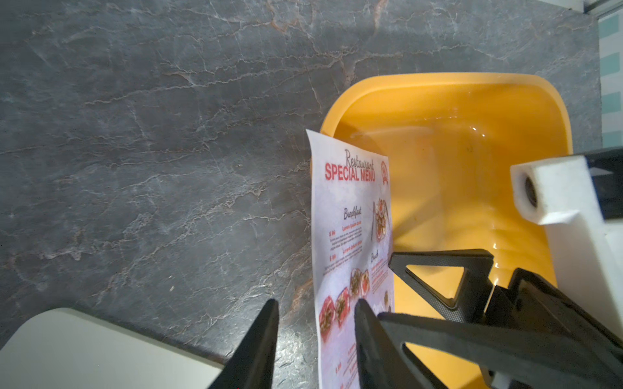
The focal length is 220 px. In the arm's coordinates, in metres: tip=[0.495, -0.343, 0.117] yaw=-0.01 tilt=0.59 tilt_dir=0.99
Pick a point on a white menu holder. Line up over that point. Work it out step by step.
White menu holder: pixel (84, 350)
Going straight down, the gripper lands at: (312, 308)
Error right in the picture ≈ -0.130 m
Error up in the picture ≈ -0.050 m
Picture right, in the arm's axes = (cos(yaw), sin(yaw)) = (cos(-0.01), sin(-0.01)) = (1.000, -0.010)
Picture up, in the arm's axes = (-sin(yaw), cos(yaw)) = (0.010, 1.000)
Move = error right × picture right + error up × picture up = -0.130 × (1.000, -0.010) + (-0.050) × (0.010, 1.000) = (-0.131, -0.049) m
Target = tip + move = (0.495, -0.343) + (-0.131, -0.049) = (0.364, -0.392) m
Length of the move = √((-0.131)² + (-0.049)²) = 0.140 m
Lined up already (within 0.02 m)? 0.140 ≥ 0.02, so no
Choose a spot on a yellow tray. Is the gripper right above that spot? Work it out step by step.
Yellow tray: pixel (438, 111)
Going straight down, the gripper lands at: (312, 308)
Error right in the picture ≈ 0.158 m
Error up in the picture ≈ 0.124 m
Picture right, in the arm's axes = (cos(yaw), sin(yaw)) = (cos(-0.01), sin(-0.01)) = (1.000, -0.010)
Picture up, in the arm's axes = (-sin(yaw), cos(yaw)) = (0.010, 1.000)
Move = error right × picture right + error up × picture up = 0.158 × (1.000, -0.010) + 0.124 × (0.010, 1.000) = (0.159, 0.122) m
Target = tip + move = (0.495, -0.343) + (0.159, 0.122) = (0.654, -0.221) m
Length of the move = √(0.159² + 0.122²) = 0.200 m
Lined up (within 0.02 m)? 0.200 ≥ 0.02, so no
